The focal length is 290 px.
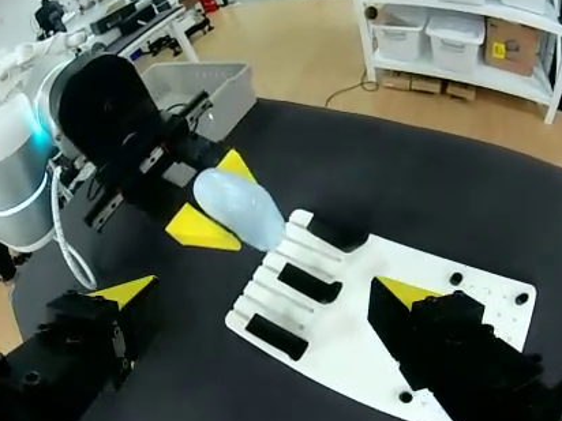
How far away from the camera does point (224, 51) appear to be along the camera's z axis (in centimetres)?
247.9

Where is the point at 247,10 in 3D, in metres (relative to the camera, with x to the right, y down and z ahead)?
(-0.430, -2.593, 3.081)

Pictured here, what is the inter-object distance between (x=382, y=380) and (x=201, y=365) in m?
0.187

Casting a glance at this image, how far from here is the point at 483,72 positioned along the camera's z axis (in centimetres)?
113.8

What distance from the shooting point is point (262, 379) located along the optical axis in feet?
0.832

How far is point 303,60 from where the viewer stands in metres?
1.948

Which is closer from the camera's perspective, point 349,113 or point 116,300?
point 116,300

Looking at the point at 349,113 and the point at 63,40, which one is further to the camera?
the point at 63,40

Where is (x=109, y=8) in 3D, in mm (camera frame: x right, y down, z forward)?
(-2496, -2850, 2854)

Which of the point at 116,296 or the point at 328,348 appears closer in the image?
the point at 116,296

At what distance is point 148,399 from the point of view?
265mm

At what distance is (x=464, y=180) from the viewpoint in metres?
0.298

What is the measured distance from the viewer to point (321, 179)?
0.366 m

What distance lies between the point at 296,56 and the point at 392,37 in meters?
0.926

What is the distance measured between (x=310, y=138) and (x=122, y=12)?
2031mm

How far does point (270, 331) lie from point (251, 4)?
4.134 m

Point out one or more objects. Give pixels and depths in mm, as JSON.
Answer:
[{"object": "case", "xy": [239, 207], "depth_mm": 139}]

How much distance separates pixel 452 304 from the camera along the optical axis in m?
0.072
